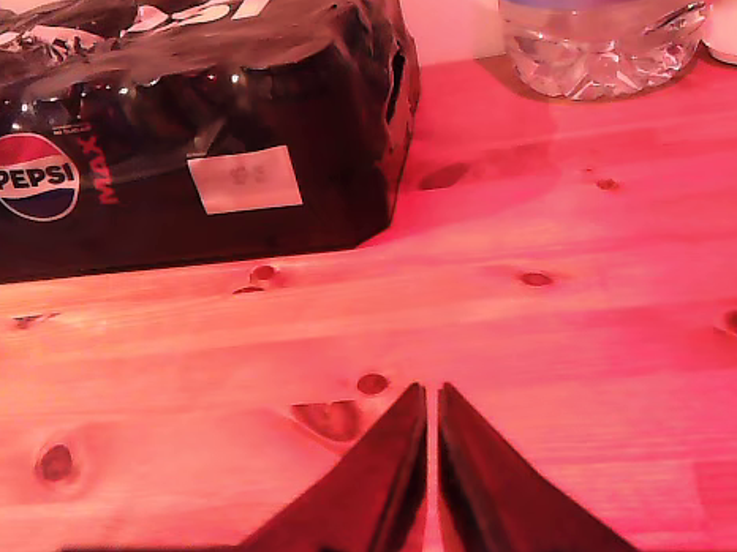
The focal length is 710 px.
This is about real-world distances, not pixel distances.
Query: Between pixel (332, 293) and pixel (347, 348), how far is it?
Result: ~1.9 inches
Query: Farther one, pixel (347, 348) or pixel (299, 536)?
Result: pixel (347, 348)
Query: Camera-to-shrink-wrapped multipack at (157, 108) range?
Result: ~16.0 inches
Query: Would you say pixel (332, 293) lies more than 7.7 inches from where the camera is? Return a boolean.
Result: true
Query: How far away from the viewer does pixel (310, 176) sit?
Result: ~16.2 inches
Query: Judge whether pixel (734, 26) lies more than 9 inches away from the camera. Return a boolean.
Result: true
